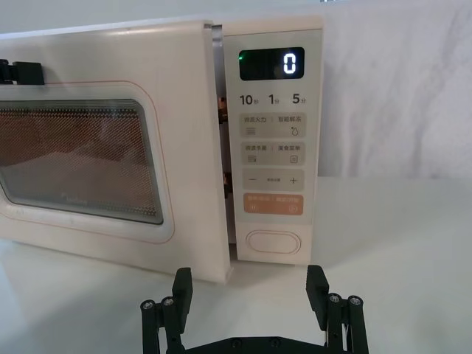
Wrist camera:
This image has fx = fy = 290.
* **grip width for the lit display at 271,66:** 2 centimetres
* **true length of the lit display at 271,66:** 5 centimetres
* **the lit display at 271,66 depth estimate:** 23 centimetres
